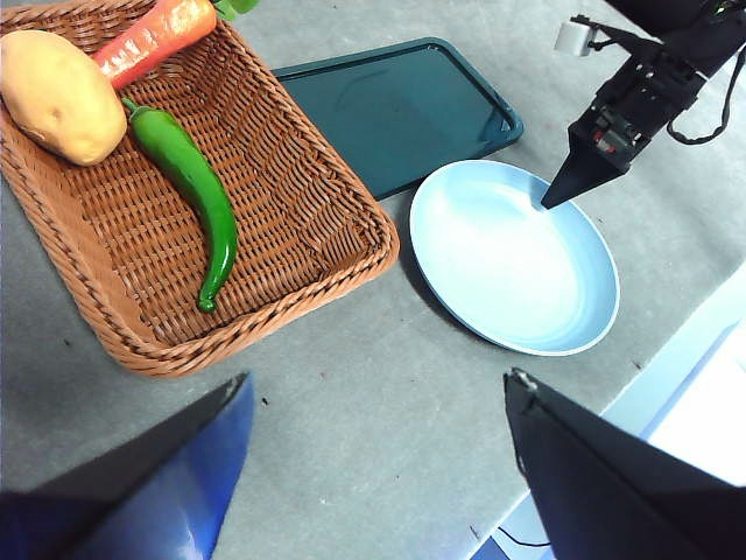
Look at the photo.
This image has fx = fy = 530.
Input: Sorting the image centre and the green pepper near (192, 188) by x descending, which comes first, the object or the centre?
(a) the centre
(b) the object
Output: (a) the centre
Input: If I tell you to grab whichever is farther right in the image, which do you take, the green pepper near (192, 188) or the tan potato near (53, 95)?
(a) the tan potato
(b) the green pepper
Output: (b) the green pepper
